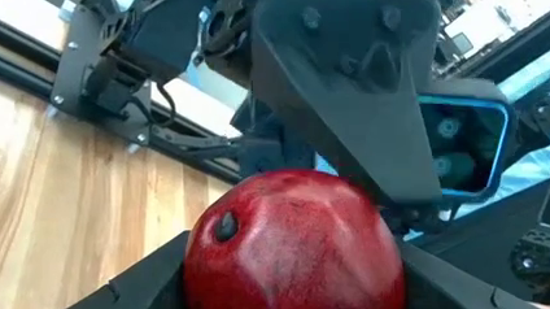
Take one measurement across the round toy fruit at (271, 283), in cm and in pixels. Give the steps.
True size ≈ 4.5 cm
Opposite edges: (184, 283), (405, 283)
Size in pixels = 405 - 184 = 221 px
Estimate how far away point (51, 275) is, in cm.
38.8
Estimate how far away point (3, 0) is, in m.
0.513
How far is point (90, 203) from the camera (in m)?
0.462
